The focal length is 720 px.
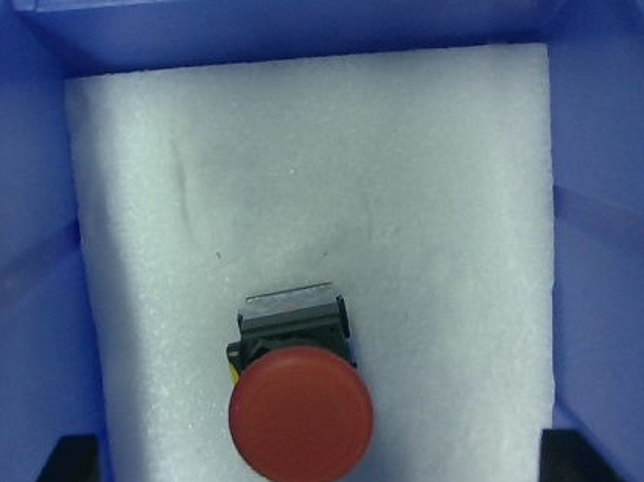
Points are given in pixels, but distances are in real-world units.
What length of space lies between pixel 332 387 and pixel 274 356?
1.7cm

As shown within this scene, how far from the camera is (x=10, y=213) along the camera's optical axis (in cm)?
20.1

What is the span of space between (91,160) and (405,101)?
114 mm

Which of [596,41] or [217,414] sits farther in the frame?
[217,414]

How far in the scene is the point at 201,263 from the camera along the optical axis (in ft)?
0.858

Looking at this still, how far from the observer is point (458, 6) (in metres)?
0.233

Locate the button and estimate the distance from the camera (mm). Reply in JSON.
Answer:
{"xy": [301, 414], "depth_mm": 192}

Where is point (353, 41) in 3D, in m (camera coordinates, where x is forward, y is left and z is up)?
(0.247, -0.011, 0.069)

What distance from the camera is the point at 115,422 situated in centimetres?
27.1

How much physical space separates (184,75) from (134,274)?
7.5 cm

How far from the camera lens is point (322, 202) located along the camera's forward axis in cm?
26.0

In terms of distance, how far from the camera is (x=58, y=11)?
0.209 m

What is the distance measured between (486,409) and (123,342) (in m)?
0.137

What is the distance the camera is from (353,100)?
0.254 metres

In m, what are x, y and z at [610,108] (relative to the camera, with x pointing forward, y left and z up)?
(0.218, -0.084, 0.039)

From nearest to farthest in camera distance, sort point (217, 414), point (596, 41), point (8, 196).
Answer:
1. point (8, 196)
2. point (596, 41)
3. point (217, 414)

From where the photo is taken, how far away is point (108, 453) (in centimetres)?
27.0
